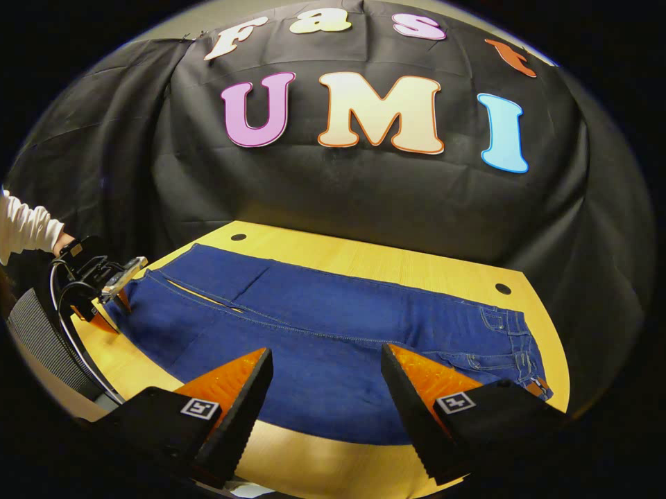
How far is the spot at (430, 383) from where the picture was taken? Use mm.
87 millimetres.
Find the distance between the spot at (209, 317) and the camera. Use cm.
It's roughly 36.2 centimetres from the lens.
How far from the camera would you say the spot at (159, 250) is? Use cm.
It's 84.2 centimetres away.
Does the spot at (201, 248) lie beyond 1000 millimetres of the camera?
No.
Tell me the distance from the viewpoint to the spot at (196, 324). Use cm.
That's 34.1 centimetres.
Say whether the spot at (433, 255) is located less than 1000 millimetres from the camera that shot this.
Yes.
